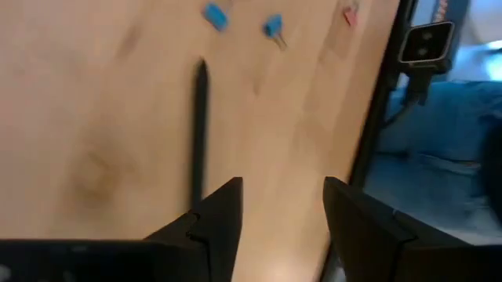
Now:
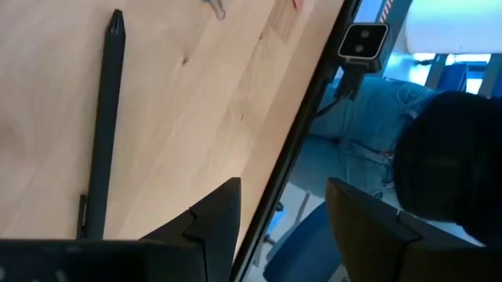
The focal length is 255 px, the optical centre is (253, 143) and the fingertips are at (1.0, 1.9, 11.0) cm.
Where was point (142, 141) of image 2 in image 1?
[227, 166]
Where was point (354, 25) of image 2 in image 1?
[413, 29]
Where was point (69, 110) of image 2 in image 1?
[171, 145]
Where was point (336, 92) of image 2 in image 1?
[403, 99]
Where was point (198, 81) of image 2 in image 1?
[269, 108]
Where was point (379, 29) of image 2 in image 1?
[441, 28]
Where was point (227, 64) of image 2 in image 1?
[291, 89]
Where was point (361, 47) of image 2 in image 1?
[425, 49]
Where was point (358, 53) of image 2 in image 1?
[422, 57]
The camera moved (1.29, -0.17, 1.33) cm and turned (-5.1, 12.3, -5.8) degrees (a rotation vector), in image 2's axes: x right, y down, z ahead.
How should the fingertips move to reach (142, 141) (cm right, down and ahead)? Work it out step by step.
In image 1: (227, 166)
Lens distortion: small
Corrected for the turn = (227, 166) rotated by (5.1, -12.3, 5.8) degrees = (169, 138)
Disparity in x = 169 - 142 = 27 px
Pixels from centre = 169 - 253 = -84 px
Depth = (focal length * move right - pixels from centre * move ahead) / disparity = (255 * 1.29 - (-84) * 1.33) / 27 = (328.95 - (-111.72)) / 27 = 440.67 / 27 = 16.3 cm
Right of the camera = (x - centre x) * depth / focal length = (142 - 253) * 16.3 / 255 = -7.1 cm
Down from the camera = (y - centre y) * depth / focal length = (141 - 143) * 16.3 / 255 = -0.1 cm
From the fingertips = (right, down, depth) - fingertips = (-7.1, -0.1, 16.3) - (1.0, 1.9, 11.0) = (-8.1, -2.0, 5.3) cm
Would closing now pinch that exact spot? no
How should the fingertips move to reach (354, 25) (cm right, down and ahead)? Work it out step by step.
In image 1: (413, 29)
Lens distortion: small
Corrected for the turn = (413, 29) rotated by (5.1, -12.3, 5.8) degrees = (360, 28)
Disparity in x = 360 - 354 = 6 px, too small to triangulate
Depth by eye: about 29.2 cm
Right of the camera: about 11.7 cm
Down from the camera: about -13.7 cm
From the fingertips = (right, down, depth) - fingertips = (11.7, -13.7, 29.2) - (1.0, 1.9, 11.0) = (10.7, -15.6, 18.2) cm
Would closing now pinch that exact spot? no
